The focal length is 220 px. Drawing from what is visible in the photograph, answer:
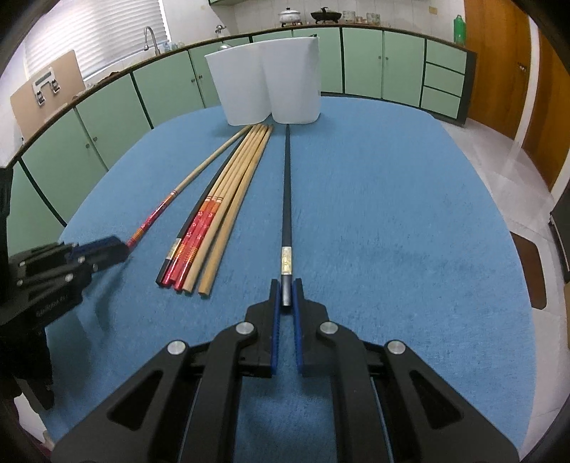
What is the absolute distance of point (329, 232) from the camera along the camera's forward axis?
14.8cm

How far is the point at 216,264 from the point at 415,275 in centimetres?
12.9

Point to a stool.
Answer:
[530, 271]

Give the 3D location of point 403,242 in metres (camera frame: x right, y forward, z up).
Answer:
(0.081, 0.134, -0.006)

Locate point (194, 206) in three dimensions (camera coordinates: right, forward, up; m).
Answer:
(-0.078, 0.177, 0.023)

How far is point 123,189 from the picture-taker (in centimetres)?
23.3

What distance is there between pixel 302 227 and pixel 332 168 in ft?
0.243

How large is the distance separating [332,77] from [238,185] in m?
2.032

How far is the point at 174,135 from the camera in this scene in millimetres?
313

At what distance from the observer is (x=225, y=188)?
18.6 centimetres

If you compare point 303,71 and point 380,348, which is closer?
point 380,348

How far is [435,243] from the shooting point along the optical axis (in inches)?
5.10

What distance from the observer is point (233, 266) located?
140 mm

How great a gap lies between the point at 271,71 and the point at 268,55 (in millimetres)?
23

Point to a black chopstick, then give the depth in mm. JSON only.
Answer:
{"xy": [286, 196], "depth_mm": 170}

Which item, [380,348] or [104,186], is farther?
[104,186]

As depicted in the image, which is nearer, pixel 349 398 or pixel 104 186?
pixel 349 398

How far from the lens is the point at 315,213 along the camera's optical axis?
16.0cm

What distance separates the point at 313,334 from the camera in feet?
0.254
